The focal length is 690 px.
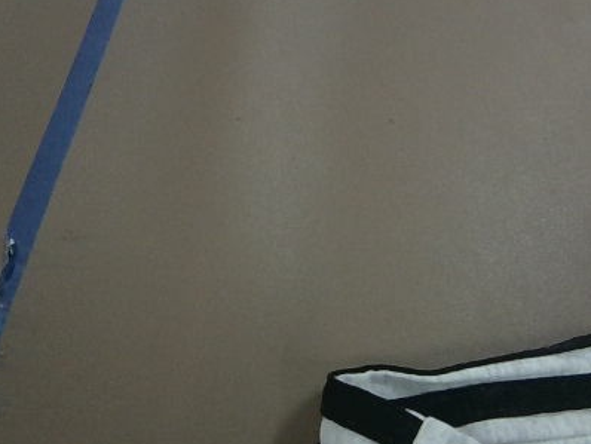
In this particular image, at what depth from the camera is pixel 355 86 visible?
28.8cm

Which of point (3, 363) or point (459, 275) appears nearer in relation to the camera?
point (3, 363)

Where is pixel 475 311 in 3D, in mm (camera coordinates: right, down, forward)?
(65, 32, 244)

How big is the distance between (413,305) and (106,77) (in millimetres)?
146

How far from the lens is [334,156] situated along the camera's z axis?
0.269m

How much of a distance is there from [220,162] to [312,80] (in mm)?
57

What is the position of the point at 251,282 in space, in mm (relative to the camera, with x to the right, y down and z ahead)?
(-15, 21, 238)

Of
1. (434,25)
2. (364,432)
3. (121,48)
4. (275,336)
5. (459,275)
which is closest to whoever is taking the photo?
(364,432)

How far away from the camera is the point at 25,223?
0.778ft

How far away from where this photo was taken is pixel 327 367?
0.226m

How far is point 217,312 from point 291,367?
0.101ft

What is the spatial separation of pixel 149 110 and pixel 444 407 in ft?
0.503

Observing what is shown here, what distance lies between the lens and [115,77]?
0.894 feet

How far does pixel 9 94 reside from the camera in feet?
0.861

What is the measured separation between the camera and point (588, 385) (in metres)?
0.234

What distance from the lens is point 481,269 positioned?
25.3cm

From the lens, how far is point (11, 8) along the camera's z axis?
0.283m

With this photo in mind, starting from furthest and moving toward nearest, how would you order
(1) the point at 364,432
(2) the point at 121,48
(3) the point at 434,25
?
(3) the point at 434,25 → (2) the point at 121,48 → (1) the point at 364,432

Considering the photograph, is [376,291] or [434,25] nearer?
[376,291]

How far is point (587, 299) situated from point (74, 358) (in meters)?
0.181

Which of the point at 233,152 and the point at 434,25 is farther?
the point at 434,25

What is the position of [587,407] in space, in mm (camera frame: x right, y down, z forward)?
(100, 64, 231)

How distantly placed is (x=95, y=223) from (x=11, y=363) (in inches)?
2.11
